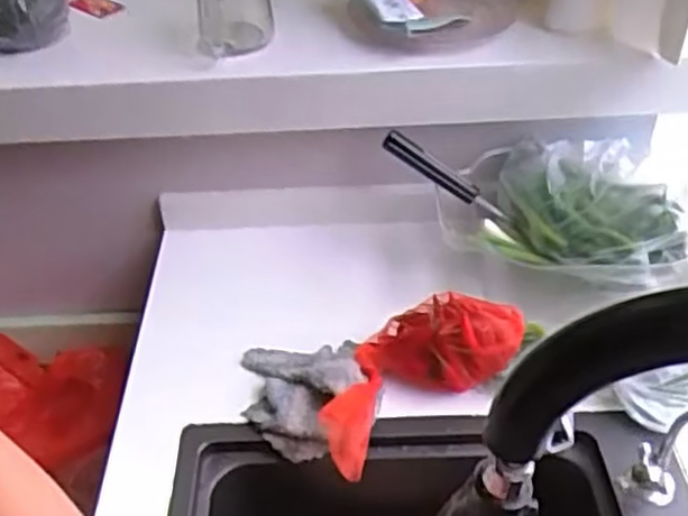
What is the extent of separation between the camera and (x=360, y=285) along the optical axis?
0.965 meters

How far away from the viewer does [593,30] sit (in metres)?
0.858

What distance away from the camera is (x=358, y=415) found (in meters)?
0.707

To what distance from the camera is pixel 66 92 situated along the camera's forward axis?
825 millimetres

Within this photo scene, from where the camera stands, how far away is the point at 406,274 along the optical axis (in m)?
0.948

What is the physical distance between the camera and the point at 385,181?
0.941 meters

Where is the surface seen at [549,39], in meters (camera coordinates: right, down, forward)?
(0.217, -0.232, 0.829)

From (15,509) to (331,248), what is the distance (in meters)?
0.630

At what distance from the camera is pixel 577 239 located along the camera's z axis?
79.5 centimetres

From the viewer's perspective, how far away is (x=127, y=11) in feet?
3.092

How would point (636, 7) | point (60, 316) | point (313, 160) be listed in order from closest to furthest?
point (636, 7)
point (313, 160)
point (60, 316)

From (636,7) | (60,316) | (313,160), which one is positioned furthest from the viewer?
(60,316)

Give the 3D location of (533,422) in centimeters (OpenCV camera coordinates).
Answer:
(7.8, 6.8, 32.4)

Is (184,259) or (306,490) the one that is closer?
(306,490)

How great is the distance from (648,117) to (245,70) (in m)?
0.443

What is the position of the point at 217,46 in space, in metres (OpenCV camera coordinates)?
(-0.133, -0.222, 0.813)

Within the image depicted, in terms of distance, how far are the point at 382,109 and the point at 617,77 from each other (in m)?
0.255

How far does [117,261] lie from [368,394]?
43.4 centimetres

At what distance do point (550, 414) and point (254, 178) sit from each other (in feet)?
2.148

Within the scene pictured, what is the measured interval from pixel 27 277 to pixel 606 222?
734 mm

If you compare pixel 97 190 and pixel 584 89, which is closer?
pixel 584 89

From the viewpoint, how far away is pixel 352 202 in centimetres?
96.3

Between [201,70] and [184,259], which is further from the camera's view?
[184,259]
